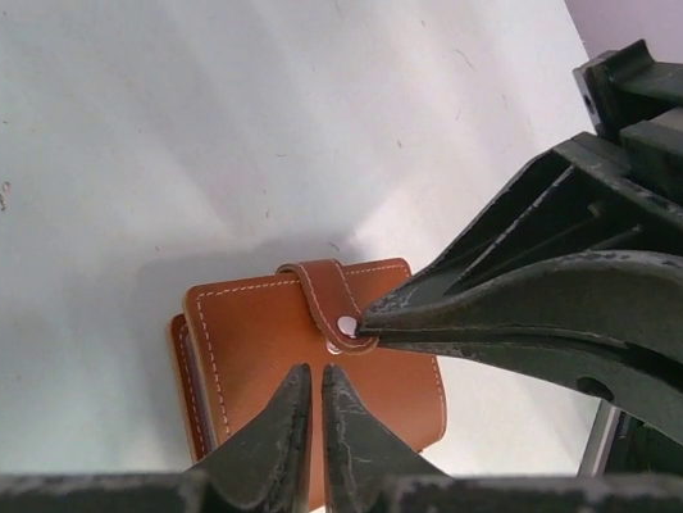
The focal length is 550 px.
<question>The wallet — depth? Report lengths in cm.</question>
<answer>16.7 cm</answer>
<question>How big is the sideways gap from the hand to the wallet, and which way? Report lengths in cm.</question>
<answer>left 1.8 cm</answer>
